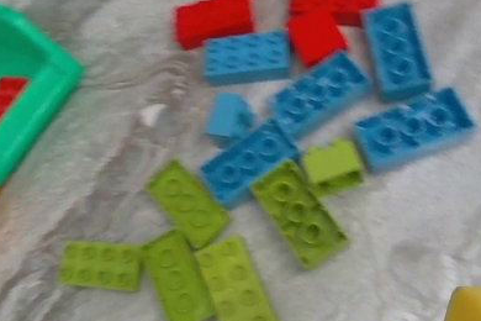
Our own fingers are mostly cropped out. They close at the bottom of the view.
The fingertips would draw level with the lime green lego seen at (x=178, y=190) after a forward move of 228 millimetres.
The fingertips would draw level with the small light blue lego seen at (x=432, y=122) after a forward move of 202 millimetres.
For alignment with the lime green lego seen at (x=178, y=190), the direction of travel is left.
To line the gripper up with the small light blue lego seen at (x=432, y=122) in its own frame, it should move 141 millimetres right and 50 millimetres down.
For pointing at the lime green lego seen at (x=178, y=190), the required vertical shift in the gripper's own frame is down.
